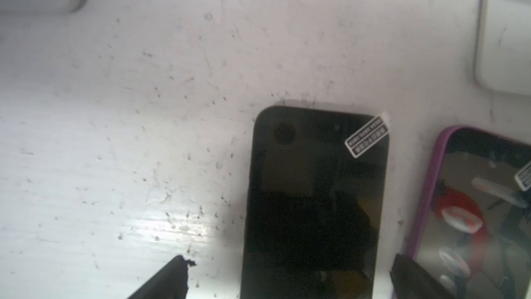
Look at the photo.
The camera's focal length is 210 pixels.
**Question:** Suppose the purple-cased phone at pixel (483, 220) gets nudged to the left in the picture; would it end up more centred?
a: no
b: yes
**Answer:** b

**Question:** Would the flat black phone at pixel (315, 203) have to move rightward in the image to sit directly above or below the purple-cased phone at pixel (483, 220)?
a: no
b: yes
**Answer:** b

